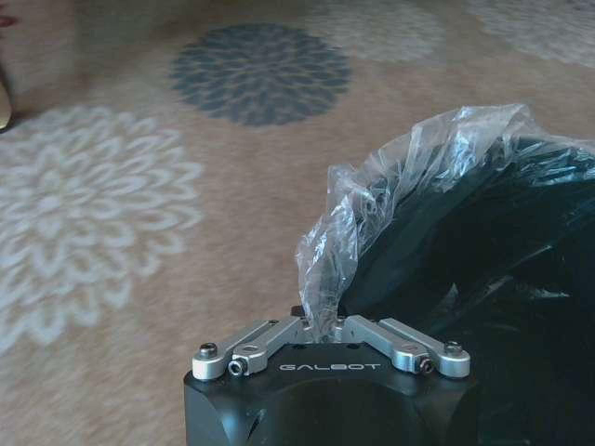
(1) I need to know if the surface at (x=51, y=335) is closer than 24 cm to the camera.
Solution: no
